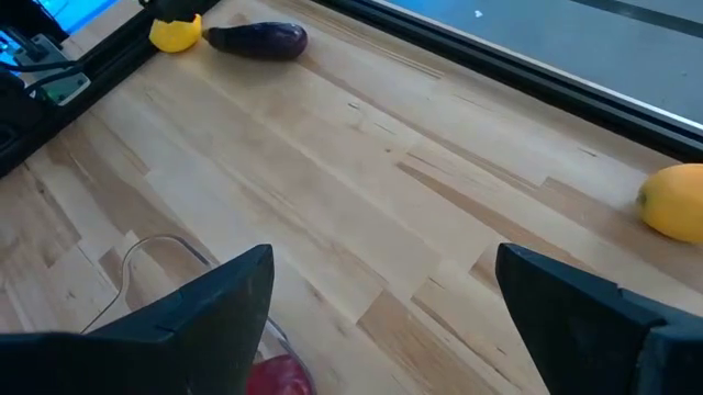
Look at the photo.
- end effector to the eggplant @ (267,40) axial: 14.7 in.
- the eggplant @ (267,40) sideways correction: Left by 4.8 in.
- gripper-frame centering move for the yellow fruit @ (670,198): Right by 8.2 in, down by 1.2 in.
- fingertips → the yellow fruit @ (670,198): 9.9 in.
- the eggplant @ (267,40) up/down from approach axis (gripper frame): Up by 3.4 in.
